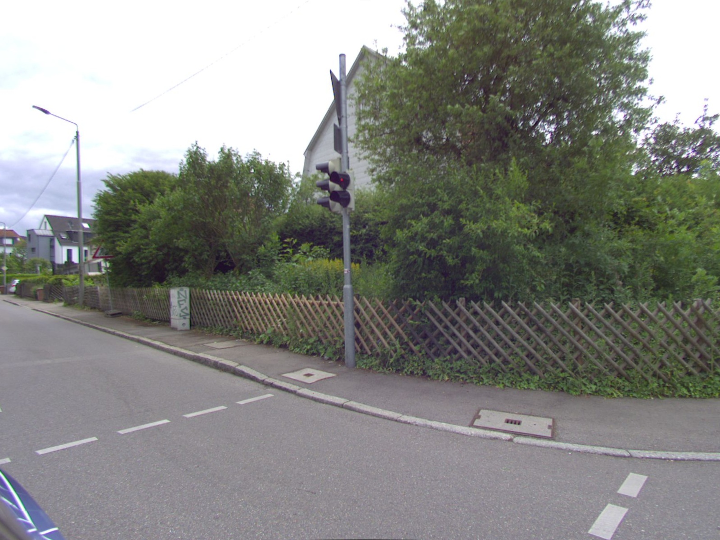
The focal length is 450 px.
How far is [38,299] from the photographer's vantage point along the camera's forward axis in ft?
107

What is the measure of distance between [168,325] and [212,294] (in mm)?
3152

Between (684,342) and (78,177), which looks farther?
(78,177)

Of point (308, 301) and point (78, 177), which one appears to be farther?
point (78, 177)

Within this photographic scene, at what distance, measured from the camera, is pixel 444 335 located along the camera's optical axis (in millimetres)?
6556

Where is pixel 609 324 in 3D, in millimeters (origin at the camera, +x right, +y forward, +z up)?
(3020, 5379, -643)

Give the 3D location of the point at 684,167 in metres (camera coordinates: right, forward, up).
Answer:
(10.12, 13.81, 3.10)

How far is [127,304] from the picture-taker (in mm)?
16619

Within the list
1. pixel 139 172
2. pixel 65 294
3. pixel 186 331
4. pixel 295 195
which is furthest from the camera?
pixel 65 294

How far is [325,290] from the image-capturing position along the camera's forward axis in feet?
31.0

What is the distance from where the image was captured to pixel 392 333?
676cm

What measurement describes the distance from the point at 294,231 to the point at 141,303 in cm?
581

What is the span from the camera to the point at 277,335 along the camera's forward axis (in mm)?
8737

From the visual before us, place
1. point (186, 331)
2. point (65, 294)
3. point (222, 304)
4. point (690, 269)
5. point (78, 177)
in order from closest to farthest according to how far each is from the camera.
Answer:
point (690, 269) < point (222, 304) < point (186, 331) < point (78, 177) < point (65, 294)

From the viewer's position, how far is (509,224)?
5624mm

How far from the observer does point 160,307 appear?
13907 millimetres

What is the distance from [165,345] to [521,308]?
7.54m

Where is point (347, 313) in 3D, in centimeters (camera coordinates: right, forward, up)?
(-23, 835, -79)

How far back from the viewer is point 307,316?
353 inches

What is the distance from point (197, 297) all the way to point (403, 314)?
22.0 ft

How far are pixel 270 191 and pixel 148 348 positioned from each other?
16.4 ft

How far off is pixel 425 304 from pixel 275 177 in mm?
7249

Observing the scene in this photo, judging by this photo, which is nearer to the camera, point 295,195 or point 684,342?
point 684,342
